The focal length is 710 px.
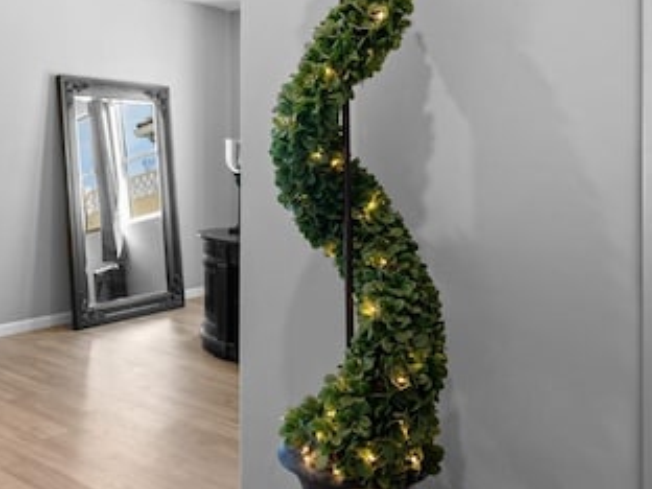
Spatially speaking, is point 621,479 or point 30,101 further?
point 30,101

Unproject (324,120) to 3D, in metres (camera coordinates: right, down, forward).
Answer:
(-0.01, -0.28, 1.59)

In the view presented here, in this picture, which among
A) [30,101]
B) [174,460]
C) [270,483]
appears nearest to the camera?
[270,483]

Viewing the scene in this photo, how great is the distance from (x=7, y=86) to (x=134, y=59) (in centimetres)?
126

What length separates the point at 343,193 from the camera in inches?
66.1

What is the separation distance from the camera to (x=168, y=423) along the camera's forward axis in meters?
3.46

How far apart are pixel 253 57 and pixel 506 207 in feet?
2.87

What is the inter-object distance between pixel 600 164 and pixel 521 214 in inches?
8.0

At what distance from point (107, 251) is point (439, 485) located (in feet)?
13.3

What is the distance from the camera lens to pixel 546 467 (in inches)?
70.1

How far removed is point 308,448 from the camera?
165cm

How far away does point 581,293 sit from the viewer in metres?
1.71

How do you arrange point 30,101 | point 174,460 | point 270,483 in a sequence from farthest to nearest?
1. point 30,101
2. point 174,460
3. point 270,483

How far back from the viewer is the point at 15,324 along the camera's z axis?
4967mm

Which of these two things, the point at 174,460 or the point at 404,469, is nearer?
the point at 404,469

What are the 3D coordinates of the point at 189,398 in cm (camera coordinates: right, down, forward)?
(-74, 82, 384)

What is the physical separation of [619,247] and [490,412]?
1.62 feet

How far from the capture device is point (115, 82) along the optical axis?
18.3 ft

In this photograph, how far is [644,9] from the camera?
159 centimetres

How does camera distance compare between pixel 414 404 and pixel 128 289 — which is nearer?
pixel 414 404

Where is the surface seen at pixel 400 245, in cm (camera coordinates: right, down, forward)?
(16, 0, 167)

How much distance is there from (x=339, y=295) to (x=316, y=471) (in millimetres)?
568

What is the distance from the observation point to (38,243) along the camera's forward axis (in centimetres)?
510
